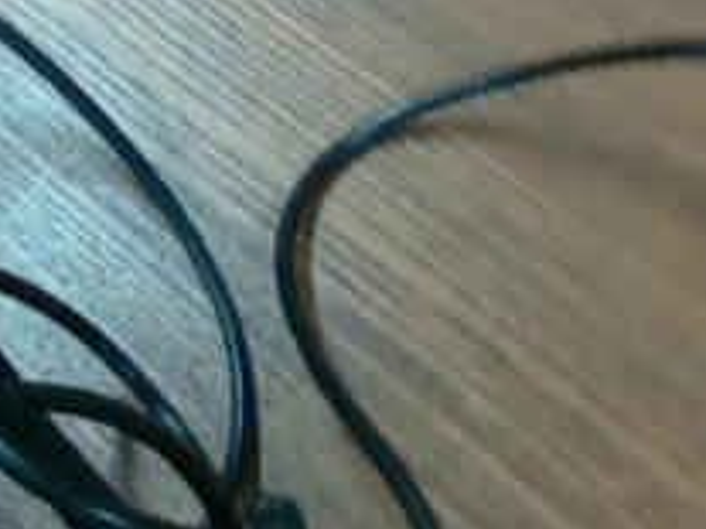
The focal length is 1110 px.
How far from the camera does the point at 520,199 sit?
0.669 feet

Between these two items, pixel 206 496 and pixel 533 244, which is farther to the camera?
pixel 533 244

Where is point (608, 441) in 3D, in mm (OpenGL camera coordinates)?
(41, -29, -186)

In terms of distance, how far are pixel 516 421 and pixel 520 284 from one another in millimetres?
25

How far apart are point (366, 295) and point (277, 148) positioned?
0.034 m

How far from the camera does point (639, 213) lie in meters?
0.203

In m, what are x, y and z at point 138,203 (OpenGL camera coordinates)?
(-0.041, 0.012, -0.205)

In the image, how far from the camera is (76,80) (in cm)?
21.6

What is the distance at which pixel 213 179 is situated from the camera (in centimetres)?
20.6

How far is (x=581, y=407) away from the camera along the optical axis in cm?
18.8

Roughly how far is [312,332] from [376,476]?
27 mm

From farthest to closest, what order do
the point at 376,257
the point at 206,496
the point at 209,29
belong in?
the point at 209,29
the point at 376,257
the point at 206,496

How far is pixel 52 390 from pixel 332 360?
0.048m

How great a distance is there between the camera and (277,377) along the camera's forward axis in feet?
0.625

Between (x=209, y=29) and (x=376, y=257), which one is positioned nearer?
(x=376, y=257)

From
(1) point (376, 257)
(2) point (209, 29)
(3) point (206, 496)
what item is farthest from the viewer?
(2) point (209, 29)

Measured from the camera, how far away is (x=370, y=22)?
0.723ft

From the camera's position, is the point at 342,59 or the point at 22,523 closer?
the point at 22,523

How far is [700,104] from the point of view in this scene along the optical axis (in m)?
0.211

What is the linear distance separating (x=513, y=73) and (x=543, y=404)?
64 millimetres

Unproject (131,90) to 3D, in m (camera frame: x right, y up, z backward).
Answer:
(-0.044, 0.034, -0.215)

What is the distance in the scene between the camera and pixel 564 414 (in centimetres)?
18.8

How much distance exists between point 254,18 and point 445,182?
2.06 inches
